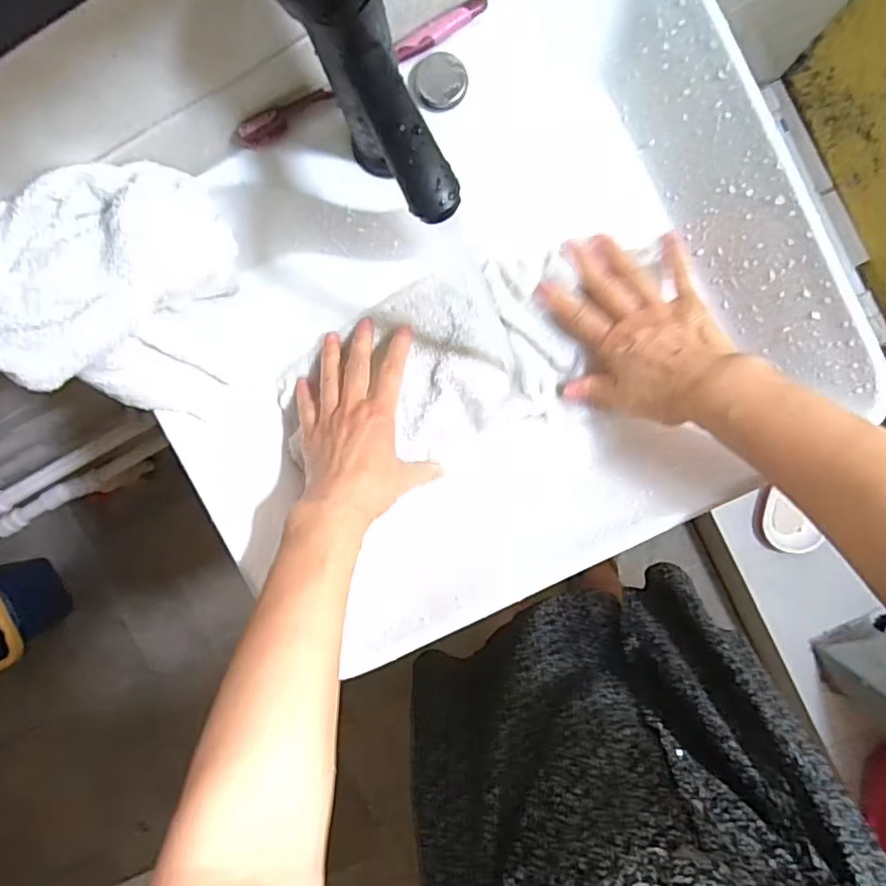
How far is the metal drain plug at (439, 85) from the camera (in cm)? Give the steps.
Edge pixels: (439, 51), (439, 112)
True size: about 4.0 cm
Apparent size = 112 - 51 = 61 px
Focal length: about 600 px
Distance = focal length * true size / apparent size = 600 * 4.0 / 61 = 39.3 cm
